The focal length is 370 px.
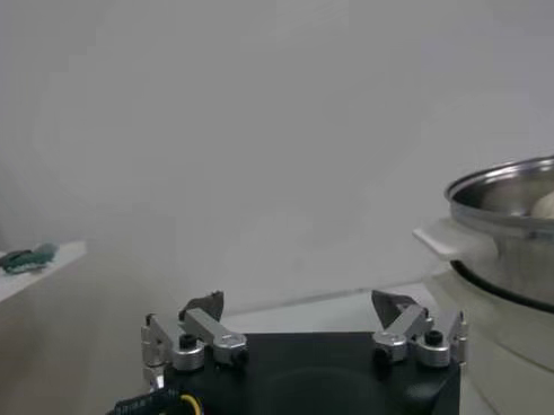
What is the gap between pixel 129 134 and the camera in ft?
2.137

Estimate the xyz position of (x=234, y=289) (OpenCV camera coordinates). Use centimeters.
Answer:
(-8.2, 15.6, 70.9)

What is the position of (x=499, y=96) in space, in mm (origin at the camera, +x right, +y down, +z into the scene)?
(372, -186, 614)

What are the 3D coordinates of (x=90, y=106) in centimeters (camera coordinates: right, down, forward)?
(-32.3, -17.5, 64.3)

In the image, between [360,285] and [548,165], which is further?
[360,285]

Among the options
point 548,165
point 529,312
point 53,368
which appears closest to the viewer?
point 529,312

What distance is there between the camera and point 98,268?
71.0cm

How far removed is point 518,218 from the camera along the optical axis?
27.7cm

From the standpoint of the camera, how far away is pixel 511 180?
1.478 feet

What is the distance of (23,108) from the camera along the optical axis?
64.8 cm

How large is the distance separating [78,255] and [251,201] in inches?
11.39

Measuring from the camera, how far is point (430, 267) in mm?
686

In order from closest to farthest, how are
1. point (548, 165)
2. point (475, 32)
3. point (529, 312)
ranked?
point (529, 312) → point (548, 165) → point (475, 32)

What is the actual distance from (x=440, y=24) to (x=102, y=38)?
0.556m

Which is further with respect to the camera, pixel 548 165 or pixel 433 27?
pixel 433 27

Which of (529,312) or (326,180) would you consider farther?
(326,180)

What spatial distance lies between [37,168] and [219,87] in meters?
0.364

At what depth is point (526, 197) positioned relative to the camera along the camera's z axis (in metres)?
0.450

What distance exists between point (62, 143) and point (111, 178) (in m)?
0.103

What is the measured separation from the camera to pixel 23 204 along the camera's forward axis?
68.7 centimetres

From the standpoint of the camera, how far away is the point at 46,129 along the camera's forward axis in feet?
2.147

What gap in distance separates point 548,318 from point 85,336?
2.546ft
